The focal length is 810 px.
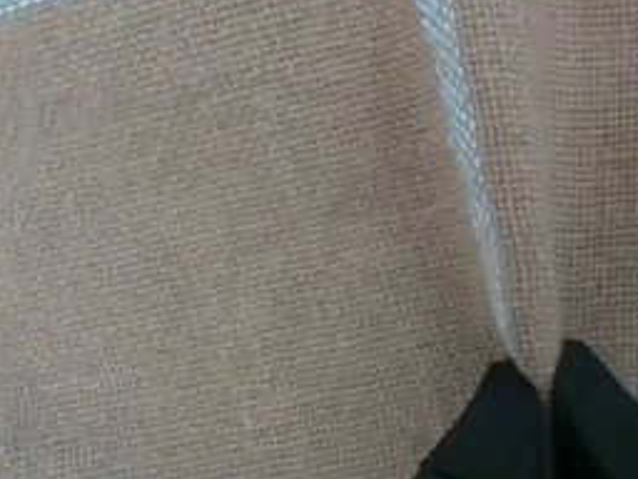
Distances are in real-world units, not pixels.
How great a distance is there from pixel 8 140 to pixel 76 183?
11mm

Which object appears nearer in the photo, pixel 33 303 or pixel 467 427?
pixel 467 427

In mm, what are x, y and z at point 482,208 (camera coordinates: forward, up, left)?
(104, 4, -21)

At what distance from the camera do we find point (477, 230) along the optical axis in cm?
10.4

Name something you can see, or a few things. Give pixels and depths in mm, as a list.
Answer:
- towel (502, 318): 104 mm

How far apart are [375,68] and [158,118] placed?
0.031 meters

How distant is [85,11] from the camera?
11.8cm

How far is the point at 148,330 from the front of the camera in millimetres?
118

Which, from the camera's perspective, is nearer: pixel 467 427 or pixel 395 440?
pixel 467 427

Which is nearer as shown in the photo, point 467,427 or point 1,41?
point 467,427

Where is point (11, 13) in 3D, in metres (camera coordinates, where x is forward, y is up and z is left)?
(0.120, 0.031, 0.041)

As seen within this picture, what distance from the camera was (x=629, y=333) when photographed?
101mm

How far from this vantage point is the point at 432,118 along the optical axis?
0.106 metres

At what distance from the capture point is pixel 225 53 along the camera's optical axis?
4.50 inches

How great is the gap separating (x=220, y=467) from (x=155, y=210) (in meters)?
0.037

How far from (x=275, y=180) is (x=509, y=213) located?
0.033 metres

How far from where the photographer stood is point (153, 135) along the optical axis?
11.7 cm

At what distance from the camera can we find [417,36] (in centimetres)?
10.5
